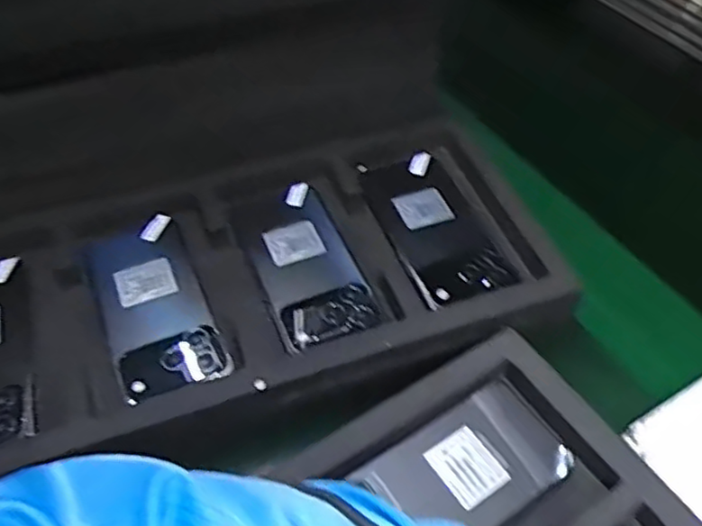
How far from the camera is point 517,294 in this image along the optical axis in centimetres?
49.8

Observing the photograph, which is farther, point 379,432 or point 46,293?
point 46,293

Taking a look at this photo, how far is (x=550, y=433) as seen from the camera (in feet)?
1.447

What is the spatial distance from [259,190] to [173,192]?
7.7cm

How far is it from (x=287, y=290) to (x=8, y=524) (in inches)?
11.81

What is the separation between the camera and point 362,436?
1.398 ft

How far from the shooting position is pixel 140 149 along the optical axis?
2.356 feet

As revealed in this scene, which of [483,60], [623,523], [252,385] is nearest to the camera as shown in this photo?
[623,523]

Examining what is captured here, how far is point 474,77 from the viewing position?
2.041 feet

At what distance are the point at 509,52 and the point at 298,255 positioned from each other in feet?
0.877

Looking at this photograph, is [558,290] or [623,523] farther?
[558,290]

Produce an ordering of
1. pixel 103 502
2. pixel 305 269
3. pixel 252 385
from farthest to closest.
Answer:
1. pixel 305 269
2. pixel 252 385
3. pixel 103 502

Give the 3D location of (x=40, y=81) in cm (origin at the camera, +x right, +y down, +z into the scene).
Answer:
(-26.5, -15.5, 57.8)

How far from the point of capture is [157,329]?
513 mm

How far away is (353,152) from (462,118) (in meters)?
0.108

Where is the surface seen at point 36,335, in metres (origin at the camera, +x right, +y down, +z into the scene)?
(-0.239, 0.055, 0.520)

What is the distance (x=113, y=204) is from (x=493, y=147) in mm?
360

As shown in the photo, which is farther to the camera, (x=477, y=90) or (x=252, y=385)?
(x=477, y=90)

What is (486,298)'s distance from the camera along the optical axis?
0.502m

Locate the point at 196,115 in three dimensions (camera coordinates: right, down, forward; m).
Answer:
(-0.166, -0.159, 0.733)

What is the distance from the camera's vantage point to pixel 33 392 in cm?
47.6

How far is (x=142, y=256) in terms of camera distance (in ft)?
1.862

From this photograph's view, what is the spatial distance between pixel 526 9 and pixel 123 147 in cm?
41.2
